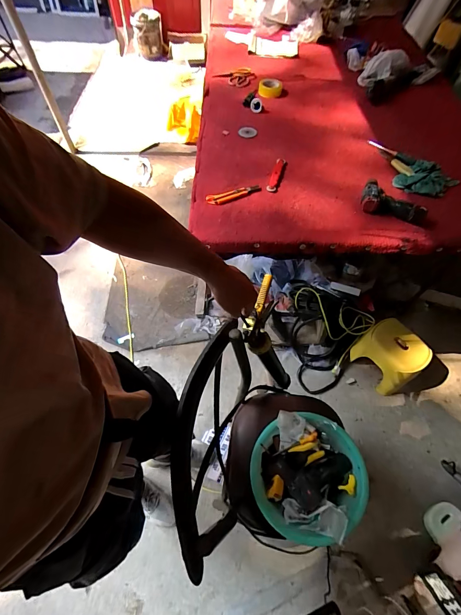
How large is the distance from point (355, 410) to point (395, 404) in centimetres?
22.0

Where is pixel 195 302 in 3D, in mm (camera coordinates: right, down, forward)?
(-208, -29, 1765)

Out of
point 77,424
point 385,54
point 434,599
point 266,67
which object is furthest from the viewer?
point 266,67

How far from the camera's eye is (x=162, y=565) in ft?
3.719

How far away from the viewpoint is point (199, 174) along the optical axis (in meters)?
1.153

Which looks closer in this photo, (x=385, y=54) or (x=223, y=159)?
(x=223, y=159)

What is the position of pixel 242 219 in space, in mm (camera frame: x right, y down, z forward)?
(39, -290, 989)

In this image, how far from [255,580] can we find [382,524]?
0.563 m

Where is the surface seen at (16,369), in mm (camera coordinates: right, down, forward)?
(-182, 53, 254)

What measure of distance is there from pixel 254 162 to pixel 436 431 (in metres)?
1.494

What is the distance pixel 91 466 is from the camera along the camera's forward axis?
0.355 m

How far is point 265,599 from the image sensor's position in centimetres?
106.7

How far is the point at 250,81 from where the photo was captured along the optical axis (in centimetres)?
149.6

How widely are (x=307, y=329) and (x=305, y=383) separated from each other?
0.283m

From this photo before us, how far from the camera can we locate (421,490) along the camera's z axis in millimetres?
1291

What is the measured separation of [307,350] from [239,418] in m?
0.692

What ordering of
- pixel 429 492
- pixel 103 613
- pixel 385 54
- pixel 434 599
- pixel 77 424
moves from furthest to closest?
pixel 385 54
pixel 429 492
pixel 103 613
pixel 434 599
pixel 77 424

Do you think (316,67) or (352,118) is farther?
(316,67)

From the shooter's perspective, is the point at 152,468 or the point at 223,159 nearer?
the point at 223,159

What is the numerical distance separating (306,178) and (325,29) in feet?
4.535

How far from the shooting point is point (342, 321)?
1.500 m

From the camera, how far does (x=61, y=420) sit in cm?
31.6

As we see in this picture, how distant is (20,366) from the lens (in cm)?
25.8
